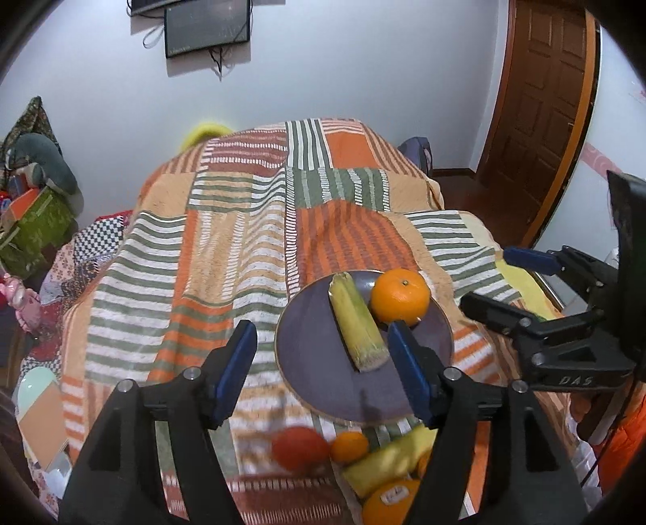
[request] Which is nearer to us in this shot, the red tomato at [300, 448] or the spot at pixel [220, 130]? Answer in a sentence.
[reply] It's the red tomato at [300, 448].
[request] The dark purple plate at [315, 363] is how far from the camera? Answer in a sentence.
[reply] It's about 238mm away.
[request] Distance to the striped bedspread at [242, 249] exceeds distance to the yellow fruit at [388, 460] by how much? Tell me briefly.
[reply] Looks like 210mm.
